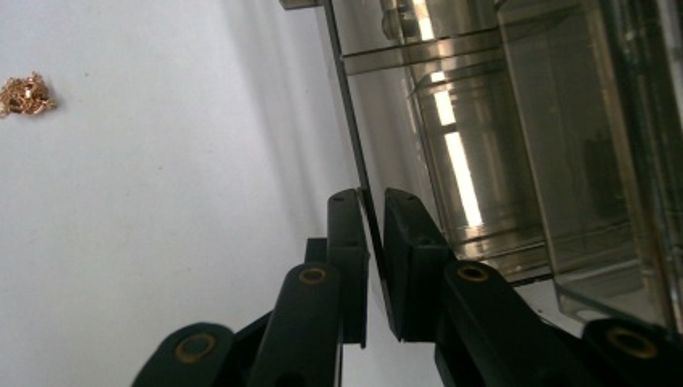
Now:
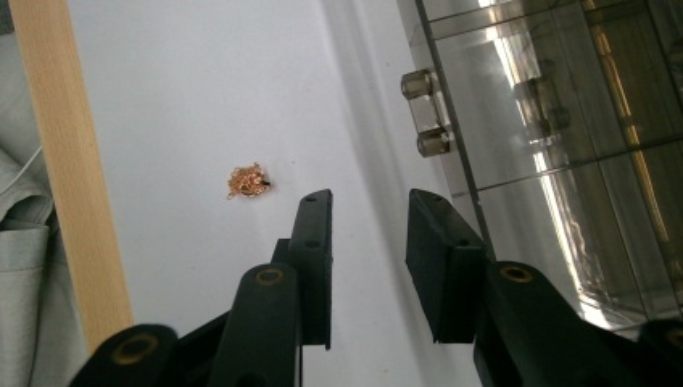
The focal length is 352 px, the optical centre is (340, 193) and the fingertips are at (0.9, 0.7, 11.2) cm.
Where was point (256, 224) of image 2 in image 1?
[42, 152]
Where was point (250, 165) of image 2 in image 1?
[27, 75]
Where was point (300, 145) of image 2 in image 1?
[95, 54]
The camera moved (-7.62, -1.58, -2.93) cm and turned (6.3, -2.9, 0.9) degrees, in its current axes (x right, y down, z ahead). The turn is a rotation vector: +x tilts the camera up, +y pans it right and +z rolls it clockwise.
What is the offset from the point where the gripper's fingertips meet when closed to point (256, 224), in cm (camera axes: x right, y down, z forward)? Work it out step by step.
In image 1: (42, 152)
Lens distortion: small
With the camera's turn undone = (42, 152) rotated by (-6.3, 2.9, -0.9) degrees = (73, 196)
Shift in x = 73 - 256 = -183 px
Pixels from centre = 73 - 340 = -267 px
Depth = (focal length * move right - pixels from centre * move ahead) / shift = (352 * (-7.62) - (-267) * (-2.93)) / (-183) = (-2682.24 - 782.31) / (-183) = -3464.55 / (-183) = 18.9 cm
Right of the camera = (x - centre x) * depth / focal length = (256 - 340) * 18.9 / 352 = -4.5 cm
Down from the camera = (y - centre y) * depth / focal length = (224 - 193) * 18.9 / 352 = 1.7 cm
From the fingertips = (right, down, depth) - fingertips = (-4.5, 1.7, 18.9) - (0.9, 0.7, 11.2) = (-5.4, 1.0, 7.7) cm
Between the fingers? no
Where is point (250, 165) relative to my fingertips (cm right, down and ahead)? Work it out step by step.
In image 1: (27, 75)
Lens distortion: small
With the camera's turn undone = (27, 75) rotated by (-6.3, 2.9, -0.9) degrees = (64, 125)
Shift in x = 64 - 250 = -186 px
Pixels from centre = 64 - 340 = -276 px
Depth = (focal length * move right - pixels from centre * move ahead) / shift = (352 * (-7.62) - (-276) * (-2.93)) / (-186) = (-2682.24 - 808.68) / (-186) = -3490.92 / (-186) = 18.8 cm
Right of the camera = (x - centre x) * depth / focal length = (250 - 340) * 18.8 / 352 = -4.8 cm
Down from the camera = (y - centre y) * depth / focal length = (165 - 193) * 18.8 / 352 = -1.5 cm
From the fingertips = (right, down, depth) - fingertips = (-4.8, -1.5, 18.8) - (0.9, 0.7, 11.2) = (-5.7, -2.2, 7.6) cm
Between the fingers? no
